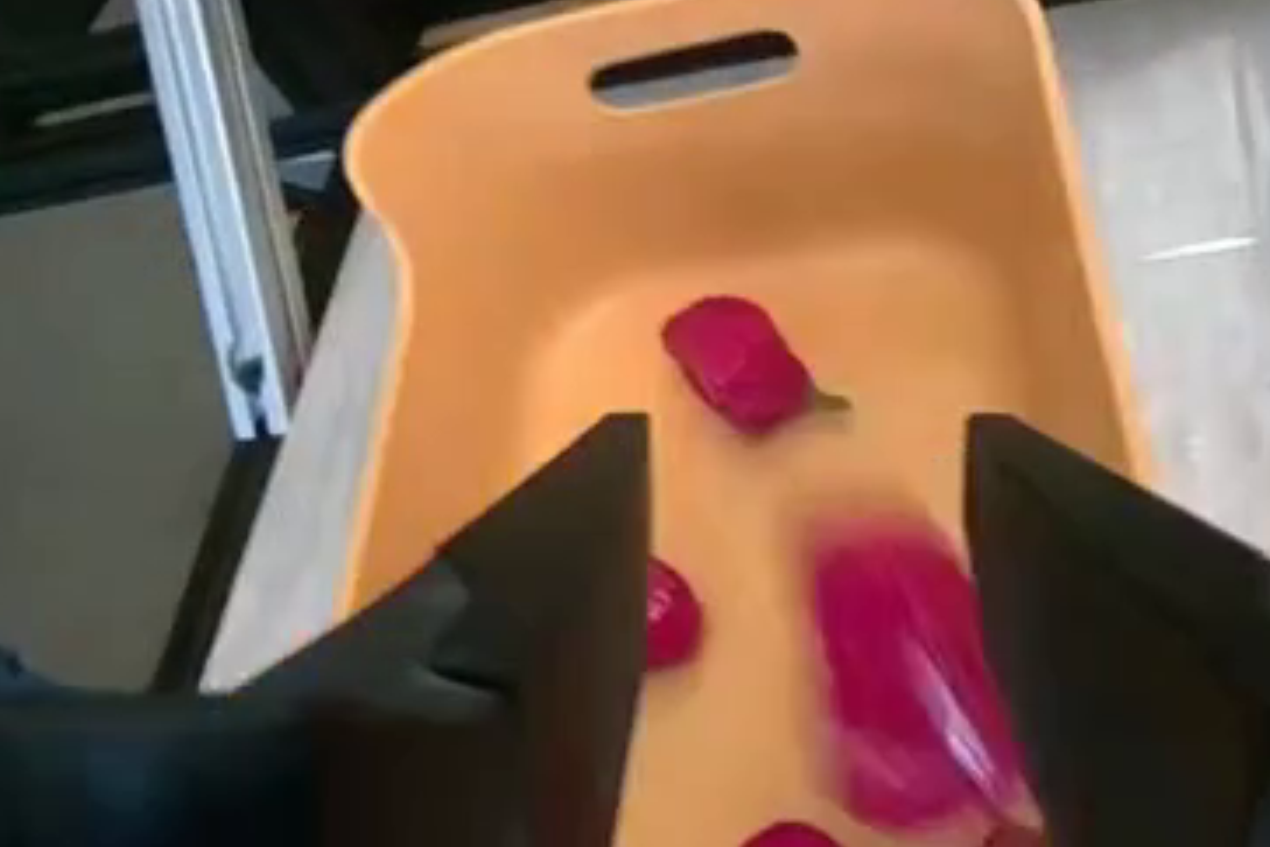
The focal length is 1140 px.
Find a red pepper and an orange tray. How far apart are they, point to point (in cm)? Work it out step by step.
Red pepper: pixel (746, 372), depth ≈ 24.7 cm
Orange tray: pixel (848, 194), depth ≈ 26.0 cm
Gap in the image plane ≈ 4.6 cm
Depth gap = 26.0 − 24.7 = 1.3 cm
Distance = √(gap in the image plane² + depth gap²) = √(4.6² + 1.3²) = 4.8 cm
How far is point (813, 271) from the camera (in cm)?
27.1
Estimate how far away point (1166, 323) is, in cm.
24.3
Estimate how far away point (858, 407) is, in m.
0.249
